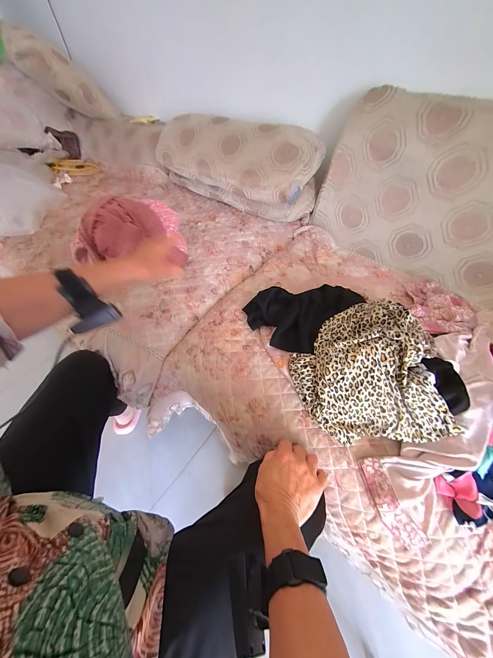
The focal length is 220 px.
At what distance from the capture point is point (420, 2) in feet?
2.354

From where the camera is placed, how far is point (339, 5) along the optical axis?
0.581m

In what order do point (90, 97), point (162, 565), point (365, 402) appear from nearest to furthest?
1. point (162, 565)
2. point (365, 402)
3. point (90, 97)

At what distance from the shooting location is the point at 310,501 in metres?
0.304

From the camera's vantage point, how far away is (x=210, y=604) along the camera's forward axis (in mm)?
252

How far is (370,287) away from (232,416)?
55.5 centimetres

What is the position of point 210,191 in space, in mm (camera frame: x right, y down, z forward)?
(-148, -572, 900)

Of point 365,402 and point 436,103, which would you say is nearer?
point 365,402

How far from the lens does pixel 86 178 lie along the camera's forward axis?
1070mm

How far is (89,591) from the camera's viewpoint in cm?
17.3

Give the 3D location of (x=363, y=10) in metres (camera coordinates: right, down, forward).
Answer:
(0.351, -0.954, 0.647)

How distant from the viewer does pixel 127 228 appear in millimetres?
592

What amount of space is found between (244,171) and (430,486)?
931 mm

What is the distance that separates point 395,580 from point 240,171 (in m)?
1.087

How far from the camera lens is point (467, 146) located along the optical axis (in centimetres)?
56.6

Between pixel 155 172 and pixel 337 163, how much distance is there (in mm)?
846

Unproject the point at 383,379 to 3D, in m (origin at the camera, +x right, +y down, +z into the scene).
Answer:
(0.245, 0.090, 0.386)

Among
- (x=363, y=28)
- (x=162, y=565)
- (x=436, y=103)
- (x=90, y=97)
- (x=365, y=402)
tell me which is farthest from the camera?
(x=90, y=97)

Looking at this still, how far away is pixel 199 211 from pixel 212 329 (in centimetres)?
57.9

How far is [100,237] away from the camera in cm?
60.1

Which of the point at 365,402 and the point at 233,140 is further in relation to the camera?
the point at 233,140

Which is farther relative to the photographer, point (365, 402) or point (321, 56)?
point (321, 56)

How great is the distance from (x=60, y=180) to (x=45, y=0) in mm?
877
